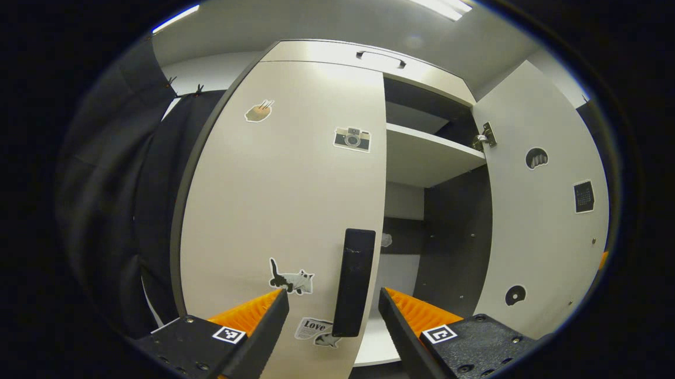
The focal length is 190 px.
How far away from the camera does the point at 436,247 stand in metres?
0.445

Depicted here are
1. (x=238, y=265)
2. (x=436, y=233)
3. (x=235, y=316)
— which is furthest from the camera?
(x=436, y=233)

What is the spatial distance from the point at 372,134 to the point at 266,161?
14.3 centimetres

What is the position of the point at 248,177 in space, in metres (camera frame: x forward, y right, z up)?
(0.203, -0.104, 0.018)

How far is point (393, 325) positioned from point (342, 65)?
424mm

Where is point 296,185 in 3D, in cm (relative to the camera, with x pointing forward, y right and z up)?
(20.9, -4.7, 0.6)

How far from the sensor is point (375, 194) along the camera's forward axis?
0.720ft

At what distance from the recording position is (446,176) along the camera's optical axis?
1.361 feet

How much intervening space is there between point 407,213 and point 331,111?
451mm

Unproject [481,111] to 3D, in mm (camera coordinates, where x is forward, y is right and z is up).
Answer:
(294, 322, 207)

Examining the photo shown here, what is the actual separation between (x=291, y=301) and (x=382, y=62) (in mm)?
508

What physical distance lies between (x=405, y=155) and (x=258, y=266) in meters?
0.320

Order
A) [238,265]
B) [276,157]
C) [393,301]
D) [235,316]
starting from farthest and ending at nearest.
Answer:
[276,157]
[238,265]
[393,301]
[235,316]

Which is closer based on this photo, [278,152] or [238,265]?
[238,265]

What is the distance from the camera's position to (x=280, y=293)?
0.128 m

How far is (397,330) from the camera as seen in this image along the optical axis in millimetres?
79

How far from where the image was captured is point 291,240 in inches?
7.56

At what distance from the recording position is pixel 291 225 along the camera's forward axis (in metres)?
0.196

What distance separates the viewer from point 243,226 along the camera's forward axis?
0.187 metres

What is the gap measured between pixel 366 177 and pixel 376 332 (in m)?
0.409

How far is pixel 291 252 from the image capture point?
189 mm

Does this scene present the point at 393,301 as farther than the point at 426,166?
No

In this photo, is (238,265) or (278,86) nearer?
(238,265)
